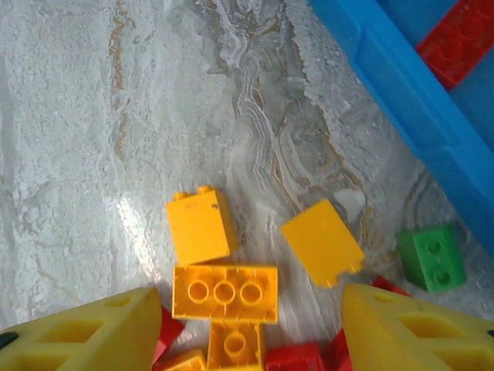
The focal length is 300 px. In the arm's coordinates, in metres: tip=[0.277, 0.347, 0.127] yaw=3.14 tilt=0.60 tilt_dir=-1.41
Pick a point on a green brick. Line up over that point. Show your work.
Green brick: pixel (431, 256)
Spot straight below the gripper: (267, 266)
Offset right in the image ≈ 0.089 m
Offset up in the image ≈ 0.006 m
Image right, in the arm's axes = (cos(yaw), sin(yaw)) = (cos(3.14), sin(3.14)) = (-1.000, 0.002)
Image up, in the arm's axes = (-sin(yaw), cos(yaw)) = (-0.002, -1.000)
Move = offset right × image right + offset up × image up = 0.089 × (-1.000, 0.002) + 0.006 × (-0.002, -1.000) = (-0.089, -0.006) m
Goal = tip + move = (0.277, 0.347) + (-0.089, -0.006) = (0.188, 0.341) m
Length of the move = √((-0.089)² + (-0.006)²) = 0.089 m
Lined up before moving (within 0.02 m)? 0.089 ≥ 0.02, so no
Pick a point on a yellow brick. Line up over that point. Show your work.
Yellow brick: pixel (230, 293)
Spot straight below the gripper: (267, 266)
Offset right in the image ≈ -0.023 m
Offset up in the image ≈ -0.016 m
Image right, in the arm's axes = (cos(yaw), sin(yaw)) = (cos(3.14), sin(3.14)) = (-1.000, 0.002)
Image up, in the arm's axes = (-sin(yaw), cos(yaw)) = (-0.002, -1.000)
Move = offset right × image right + offset up × image up = -0.023 × (-1.000, 0.002) + (-0.016) × (-0.002, -1.000) = (0.023, 0.016) m
Goal = tip + move = (0.277, 0.347) + (0.023, 0.016) = (0.300, 0.363) m
Length of the move = √(0.023² + 0.016²) = 0.028 m
Lined up before moving (within 0.02 m)? 0.028 ≥ 0.02, so no
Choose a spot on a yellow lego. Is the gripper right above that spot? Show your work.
Yellow lego: pixel (326, 249)
Spot straight below the gripper: (267, 266)
Offset right in the image ≈ 0.033 m
Offset up in the image ≈ 0.011 m
Image right, in the arm's axes = (cos(yaw), sin(yaw)) = (cos(3.14), sin(3.14)) = (-1.000, 0.002)
Image up, in the arm's axes = (-sin(yaw), cos(yaw)) = (-0.002, -1.000)
Move = offset right × image right + offset up × image up = 0.033 × (-1.000, 0.002) + 0.011 × (-0.002, -1.000) = (-0.033, -0.011) m
Goal = tip + move = (0.277, 0.347) + (-0.033, -0.011) = (0.244, 0.336) m
Length of the move = √((-0.033)² + (-0.011)²) = 0.035 m
Lined up (within 0.02 m)? 0.035 ≥ 0.02, so no
